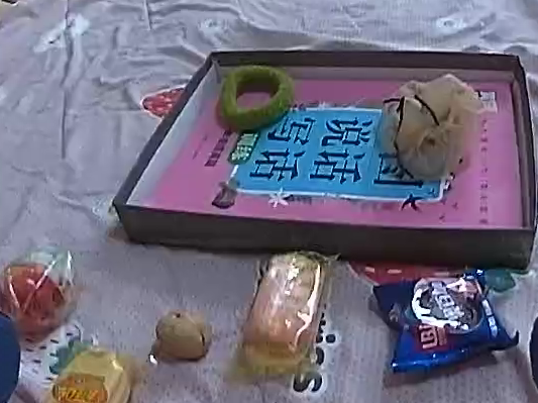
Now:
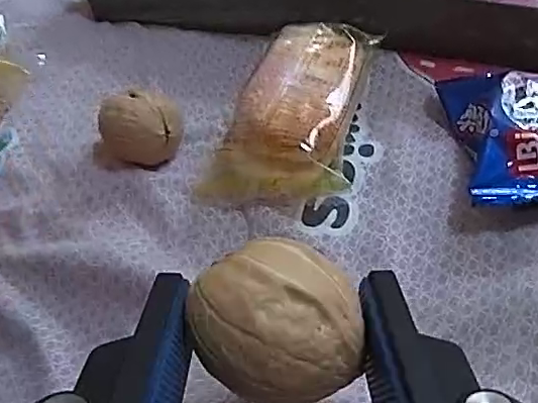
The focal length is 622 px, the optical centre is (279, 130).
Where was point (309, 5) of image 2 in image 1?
[286, 233]
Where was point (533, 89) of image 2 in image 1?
[435, 291]
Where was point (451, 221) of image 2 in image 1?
[384, 381]
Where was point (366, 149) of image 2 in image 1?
[331, 338]
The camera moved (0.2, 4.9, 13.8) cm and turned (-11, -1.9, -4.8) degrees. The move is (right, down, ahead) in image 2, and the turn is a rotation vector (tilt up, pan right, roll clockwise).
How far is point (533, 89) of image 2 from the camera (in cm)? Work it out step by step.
In image 1: (435, 291)
Lens distortion: too large to triangulate
Depth ≈ 21.9 cm
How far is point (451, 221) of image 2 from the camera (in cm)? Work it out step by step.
In image 1: (384, 381)
Lens distortion: too large to triangulate
Depth ≈ 20.1 cm
